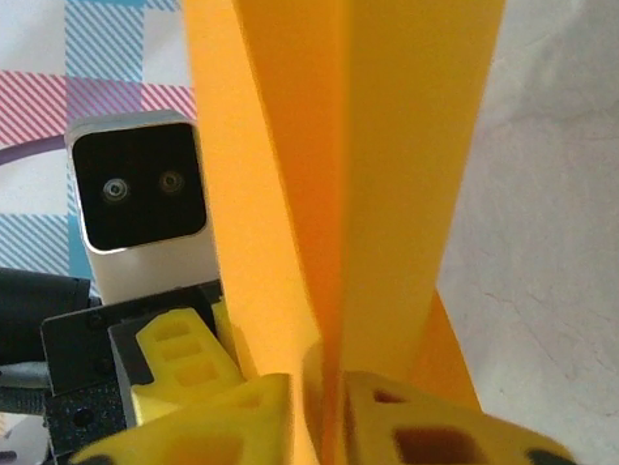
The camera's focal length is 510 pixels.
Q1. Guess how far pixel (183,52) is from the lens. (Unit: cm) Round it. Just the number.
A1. 62

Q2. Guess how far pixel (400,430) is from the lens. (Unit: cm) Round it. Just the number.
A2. 7

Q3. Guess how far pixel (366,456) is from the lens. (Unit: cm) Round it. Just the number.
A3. 6

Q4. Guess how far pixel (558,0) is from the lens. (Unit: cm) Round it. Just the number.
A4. 29

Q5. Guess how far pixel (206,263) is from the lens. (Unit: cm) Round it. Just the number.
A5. 19

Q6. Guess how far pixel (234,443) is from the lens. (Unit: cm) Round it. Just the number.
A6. 7

